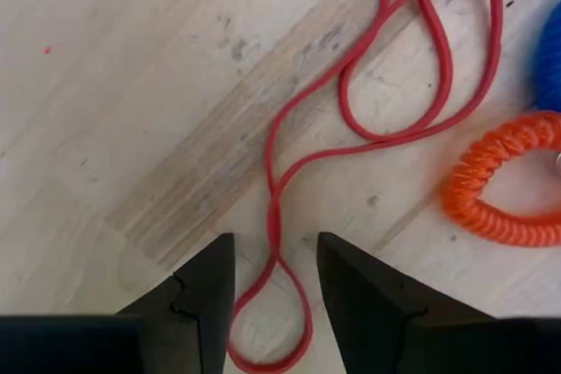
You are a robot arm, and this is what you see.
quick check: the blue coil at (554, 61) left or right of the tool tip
The blue coil at (554, 61)? right.

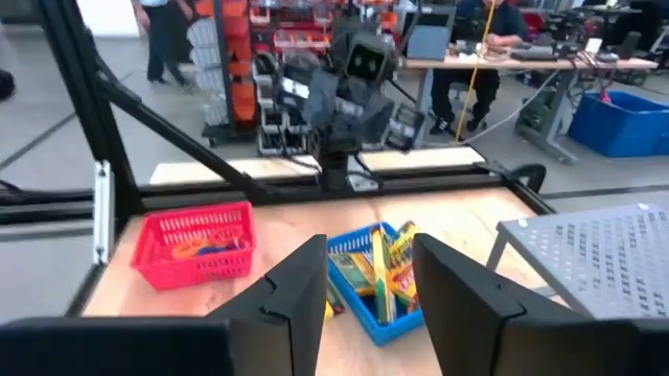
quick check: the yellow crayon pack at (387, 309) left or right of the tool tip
The yellow crayon pack at (387, 309)? right.

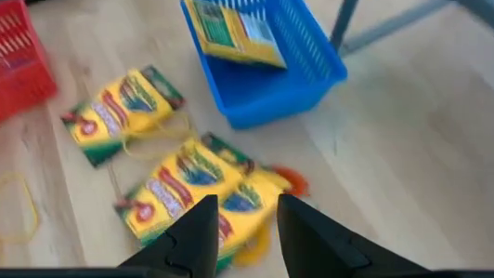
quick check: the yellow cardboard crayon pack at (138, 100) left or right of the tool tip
The yellow cardboard crayon pack at (138, 100)? left.

